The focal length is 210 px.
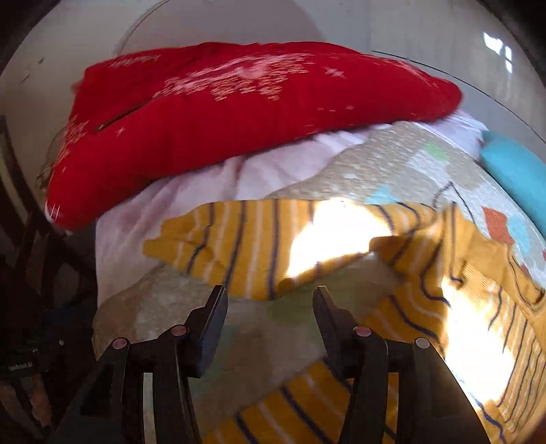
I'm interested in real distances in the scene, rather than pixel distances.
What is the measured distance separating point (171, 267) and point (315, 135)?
1.112 ft

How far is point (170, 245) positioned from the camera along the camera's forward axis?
20.5cm

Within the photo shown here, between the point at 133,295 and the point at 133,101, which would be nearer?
the point at 133,295

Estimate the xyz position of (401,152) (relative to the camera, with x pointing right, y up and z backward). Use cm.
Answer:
(24.7, 15.5, -31.4)

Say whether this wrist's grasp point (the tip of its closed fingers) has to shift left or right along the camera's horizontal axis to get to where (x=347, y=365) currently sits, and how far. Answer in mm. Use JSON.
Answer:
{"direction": "right", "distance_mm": 27}

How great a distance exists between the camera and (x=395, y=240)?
182 millimetres

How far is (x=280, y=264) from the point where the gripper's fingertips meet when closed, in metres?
0.06

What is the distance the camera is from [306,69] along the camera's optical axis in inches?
11.13

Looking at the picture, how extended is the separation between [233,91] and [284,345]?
344mm

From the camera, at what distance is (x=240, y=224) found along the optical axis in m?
0.22

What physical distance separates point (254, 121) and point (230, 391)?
13.91 inches

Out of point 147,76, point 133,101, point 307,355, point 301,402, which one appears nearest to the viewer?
point 301,402

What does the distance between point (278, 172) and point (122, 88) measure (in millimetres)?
523

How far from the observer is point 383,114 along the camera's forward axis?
374 mm

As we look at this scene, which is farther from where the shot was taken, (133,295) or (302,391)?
(133,295)

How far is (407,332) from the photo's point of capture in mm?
128

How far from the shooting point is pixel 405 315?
0.459ft

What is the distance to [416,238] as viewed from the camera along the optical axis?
6.72 inches

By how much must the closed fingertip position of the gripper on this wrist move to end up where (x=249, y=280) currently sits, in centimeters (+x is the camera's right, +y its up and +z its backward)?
(-1.9, -0.3, -5.4)

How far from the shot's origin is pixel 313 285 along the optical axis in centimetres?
18.3

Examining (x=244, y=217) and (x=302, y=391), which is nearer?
(x=302, y=391)

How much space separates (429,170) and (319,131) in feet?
0.72

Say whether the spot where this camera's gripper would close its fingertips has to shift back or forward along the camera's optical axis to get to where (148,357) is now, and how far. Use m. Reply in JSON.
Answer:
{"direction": "back", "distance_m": 0.070}

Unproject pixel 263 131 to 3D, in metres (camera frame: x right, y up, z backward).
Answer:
(-0.009, 0.174, -0.321)

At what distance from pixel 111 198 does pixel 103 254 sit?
11.3 cm

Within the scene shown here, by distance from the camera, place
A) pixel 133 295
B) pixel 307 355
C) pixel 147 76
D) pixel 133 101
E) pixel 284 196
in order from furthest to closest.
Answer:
pixel 147 76 > pixel 133 101 > pixel 284 196 > pixel 133 295 > pixel 307 355

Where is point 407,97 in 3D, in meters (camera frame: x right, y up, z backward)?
(0.353, 0.352, -0.358)
